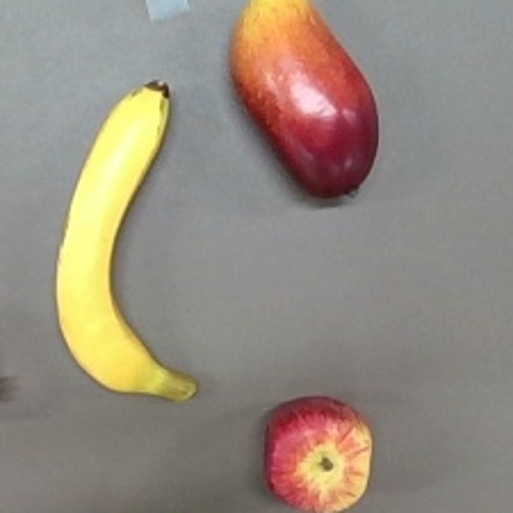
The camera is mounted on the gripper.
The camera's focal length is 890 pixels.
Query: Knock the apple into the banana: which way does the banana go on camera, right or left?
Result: left
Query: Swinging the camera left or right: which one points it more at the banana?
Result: left
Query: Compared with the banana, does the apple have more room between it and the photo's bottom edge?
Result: no
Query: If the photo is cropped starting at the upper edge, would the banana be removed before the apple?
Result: yes
